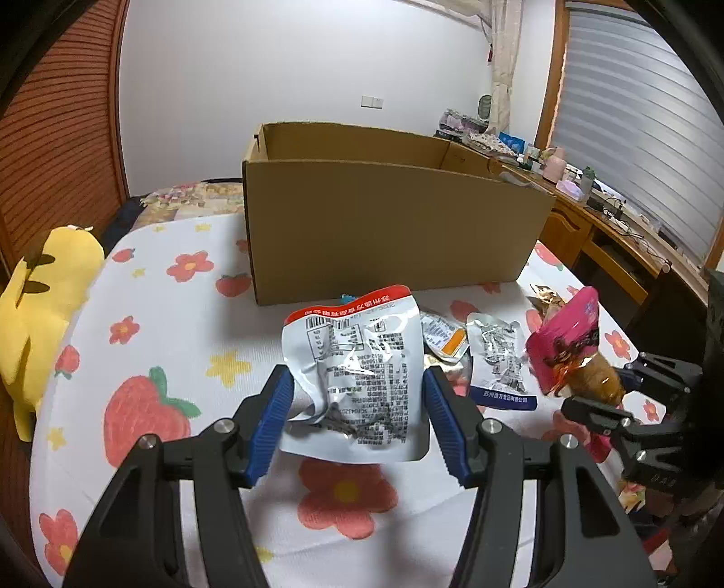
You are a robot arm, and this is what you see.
From the camera's point of view, does the cardboard box at (x=350, y=209) need to move closer or farther to get to the white packet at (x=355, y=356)?
a. farther
b. closer
b. closer
As the frame is displayed, does the cardboard box at (x=350, y=209) sit down or up from the white packet?
a. up
b. down
a. up
Is the white packet under 2 cm wide?
a. No
b. Yes
a. No
